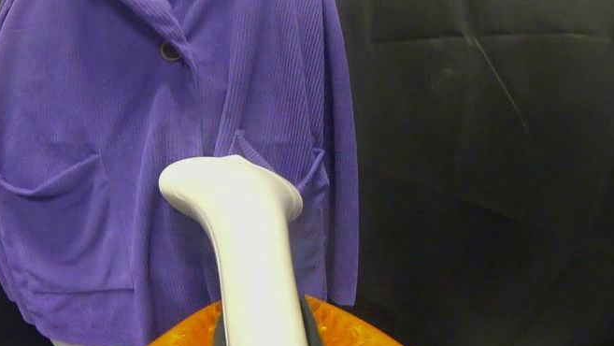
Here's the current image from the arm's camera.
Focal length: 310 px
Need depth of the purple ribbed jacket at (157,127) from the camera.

Roughly 21.9 cm.

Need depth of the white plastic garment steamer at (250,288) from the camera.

Roughly 11.6 cm.

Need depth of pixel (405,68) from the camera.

Roughly 70.7 cm.

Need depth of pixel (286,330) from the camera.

Roughly 10.4 cm.

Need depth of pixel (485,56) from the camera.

Roughly 50.2 cm.

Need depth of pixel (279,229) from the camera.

Roughly 14.6 cm.

